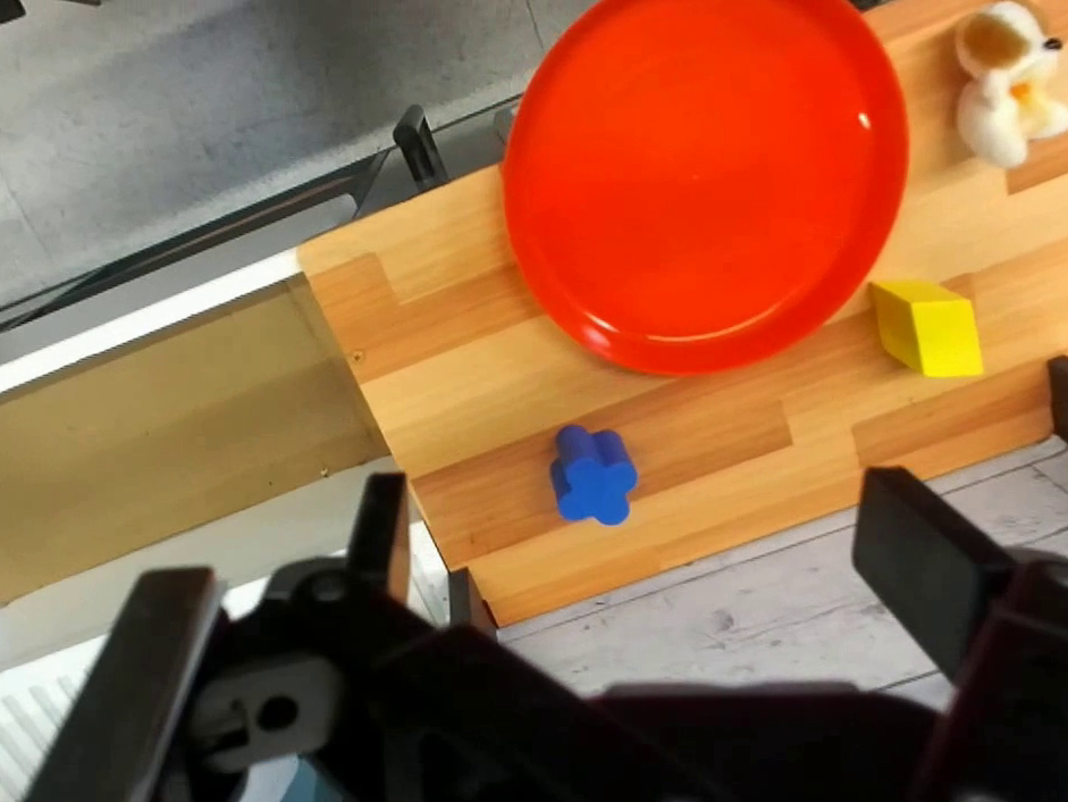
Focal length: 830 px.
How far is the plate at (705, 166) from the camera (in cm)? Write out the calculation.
Real size ≈ 17.3 cm
Edges: (505, 187), (903, 187)
Size in the image = 903 - 505 = 398 px
Distance from the camera = focal length * real size / size in the image = 830 * 17.3 / 398 = 36.1 cm
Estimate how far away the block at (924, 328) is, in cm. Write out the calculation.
Real size ≈ 4.2 cm
Edges: (880, 328), (976, 328)
Size in the image = 976 - 880 = 96 px
Distance from the camera = focal length * real size / size in the image = 830 * 4.2 / 96 = 36.3 cm
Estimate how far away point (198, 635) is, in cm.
10.2
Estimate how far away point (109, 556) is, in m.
0.578
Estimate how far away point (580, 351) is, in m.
0.417
